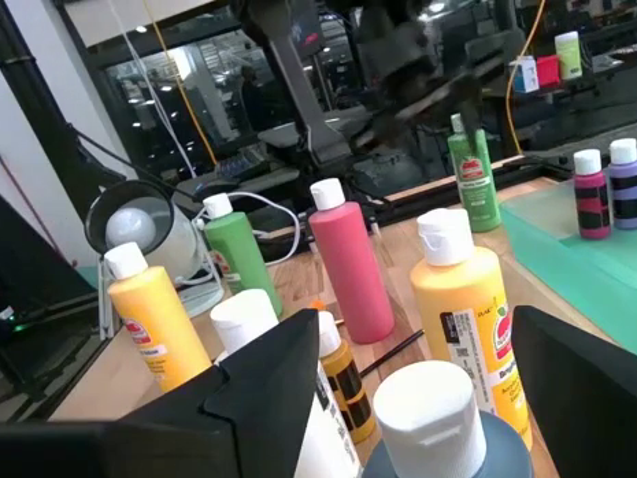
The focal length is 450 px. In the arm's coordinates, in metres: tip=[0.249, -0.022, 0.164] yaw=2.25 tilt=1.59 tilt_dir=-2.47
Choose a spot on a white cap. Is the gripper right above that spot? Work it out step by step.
White cap: pixel (425, 408)
Spot straight below the gripper: (456, 428)
Offset right in the image: about -0.007 m
Offset up in the image: about 0.006 m
Image right, in the arm's axes = (cos(yaw), sin(yaw)) = (cos(2.25), sin(2.25)) = (-0.628, 0.778)
Image up, in the arm's axes = (-sin(yaw), cos(yaw)) = (-0.778, -0.628)
Move = offset right * image right + offset up * image up = -0.007 * (-0.628, 0.778) + 0.006 * (-0.778, -0.628) = (0.000, -0.009) m
Target = tip + move = (0.249, -0.022) + (0.000, -0.009) = (0.249, -0.031) m
Distance to move = sqrt(0.000^2 + (-0.009)^2) = 0.009 m
Lined up (within 0.02 m)? 0.009 < 0.02, so yes
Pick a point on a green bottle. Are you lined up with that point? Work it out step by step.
Green bottle: pixel (237, 255)
Spot straight below the gripper: (456, 428)
Offset right in the image: about -0.204 m
Offset up in the image: about 0.379 m
Image right, in the arm's axes = (cos(yaw), sin(yaw)) = (cos(2.25), sin(2.25)) = (-0.628, 0.778)
Image up, in the arm's axes = (-sin(yaw), cos(yaw)) = (-0.778, -0.628)
Move = offset right * image right + offset up * image up = -0.204 * (-0.628, 0.778) + 0.379 * (-0.778, -0.628) = (-0.167, -0.397) m
Target = tip + move = (0.249, -0.022) + (-0.167, -0.397) = (0.082, -0.419) m
Distance to move = sqrt((-0.167)^2 + (-0.397)^2) = 0.431 m
Lined up (within 0.02 m)? 0.431 >= 0.02, so no
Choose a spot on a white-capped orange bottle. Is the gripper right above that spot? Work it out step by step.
White-capped orange bottle: pixel (143, 293)
Spot straight below the gripper: (456, 428)
Offset right in the image: about -0.234 m
Offset up in the image: about 0.240 m
Image right, in the arm's axes = (cos(yaw), sin(yaw)) = (cos(2.25), sin(2.25)) = (-0.628, 0.778)
Image up, in the arm's axes = (-sin(yaw), cos(yaw)) = (-0.778, -0.628)
Move = offset right * image right + offset up * image up = -0.234 * (-0.628, 0.778) + 0.240 * (-0.778, -0.628) = (-0.040, -0.333) m
Target = tip + move = (0.249, -0.022) + (-0.040, -0.333) = (0.209, -0.355) m
Distance to move = sqrt((-0.040)^2 + (-0.333)^2) = 0.335 m
Lined up (within 0.02 m)? 0.335 >= 0.02, so no
